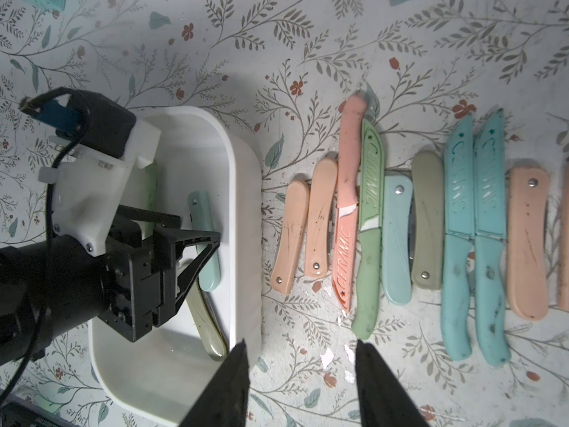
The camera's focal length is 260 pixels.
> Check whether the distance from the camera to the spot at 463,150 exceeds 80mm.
Yep.
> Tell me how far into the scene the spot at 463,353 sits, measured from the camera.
189mm.
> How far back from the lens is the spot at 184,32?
290mm.
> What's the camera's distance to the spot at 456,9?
186mm.
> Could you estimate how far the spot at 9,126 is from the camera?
428mm.
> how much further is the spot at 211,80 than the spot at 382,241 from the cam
69mm.
